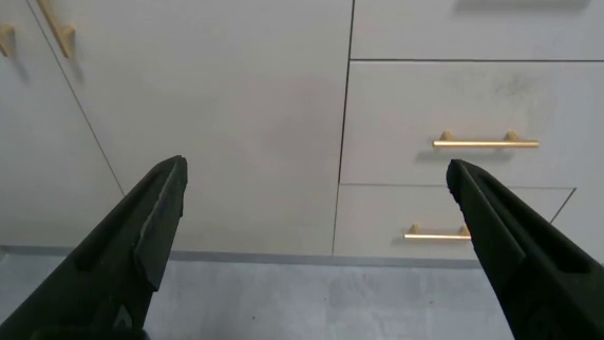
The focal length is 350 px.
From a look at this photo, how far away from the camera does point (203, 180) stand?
55.0cm

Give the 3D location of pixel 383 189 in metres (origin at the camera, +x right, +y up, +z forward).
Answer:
(0.130, -0.031, 0.548)

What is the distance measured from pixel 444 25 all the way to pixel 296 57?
16.7 centimetres

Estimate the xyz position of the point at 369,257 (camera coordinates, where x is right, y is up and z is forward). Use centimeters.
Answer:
(14.2, -18.4, 72.7)

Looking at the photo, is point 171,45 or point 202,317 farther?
point 202,317

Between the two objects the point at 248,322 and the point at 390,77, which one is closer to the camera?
the point at 390,77

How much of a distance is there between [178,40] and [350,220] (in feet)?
1.26

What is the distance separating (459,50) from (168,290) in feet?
2.36

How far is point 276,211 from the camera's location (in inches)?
23.28

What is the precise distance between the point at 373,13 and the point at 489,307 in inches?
24.20

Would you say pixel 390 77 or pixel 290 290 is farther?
pixel 290 290

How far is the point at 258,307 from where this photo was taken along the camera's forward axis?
71.1 cm

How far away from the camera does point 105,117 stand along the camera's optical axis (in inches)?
18.94

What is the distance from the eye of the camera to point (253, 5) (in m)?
0.37

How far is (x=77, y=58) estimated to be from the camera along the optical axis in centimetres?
42.3

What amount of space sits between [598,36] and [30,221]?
924mm

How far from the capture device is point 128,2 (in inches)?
14.84

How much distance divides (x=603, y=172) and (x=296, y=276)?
55.7 cm

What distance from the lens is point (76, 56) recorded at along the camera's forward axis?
0.42 m

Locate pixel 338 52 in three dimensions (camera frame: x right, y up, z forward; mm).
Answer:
(43, 137, 405)

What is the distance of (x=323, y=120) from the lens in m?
0.47
